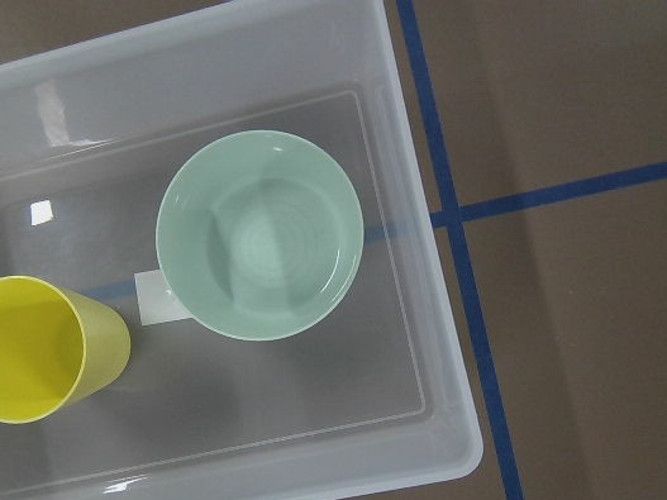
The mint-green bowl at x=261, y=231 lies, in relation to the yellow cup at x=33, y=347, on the right side of it in the image.
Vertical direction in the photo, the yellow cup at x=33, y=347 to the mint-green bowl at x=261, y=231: up.
